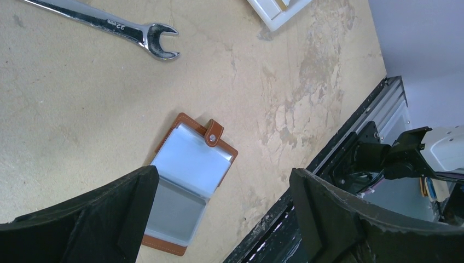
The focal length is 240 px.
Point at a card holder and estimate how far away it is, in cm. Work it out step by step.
Pixel: (195, 157)
Edges: (146, 245), (213, 120)
Size in pixels = sqrt((213 - 146)**2 + (245 - 120)**2) = 142 px
True size ~ 17.1 cm
Distance from the camera = focal length * true size / size in pixels = 240 * 17.1 / 142 = 28.9 cm
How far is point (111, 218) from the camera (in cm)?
9.3
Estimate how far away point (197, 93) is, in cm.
31.5
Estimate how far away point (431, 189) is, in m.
0.727
